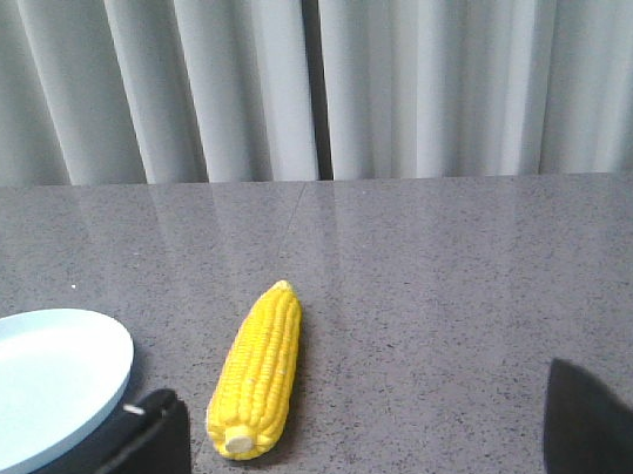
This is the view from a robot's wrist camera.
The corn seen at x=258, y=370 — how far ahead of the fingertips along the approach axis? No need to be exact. Around 24 centimetres forward.
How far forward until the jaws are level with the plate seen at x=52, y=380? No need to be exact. Roughly 29 centimetres.
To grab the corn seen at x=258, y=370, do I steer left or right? It's left for the corn seen at x=258, y=370.
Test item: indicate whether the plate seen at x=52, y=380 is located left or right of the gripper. Left, that's it.
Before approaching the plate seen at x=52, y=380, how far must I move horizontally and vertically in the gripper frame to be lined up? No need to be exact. It's 24 centimetres left and 17 centimetres down.
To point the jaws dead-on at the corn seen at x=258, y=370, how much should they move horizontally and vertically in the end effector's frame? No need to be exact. Move the gripper 7 centimetres left and 13 centimetres down.
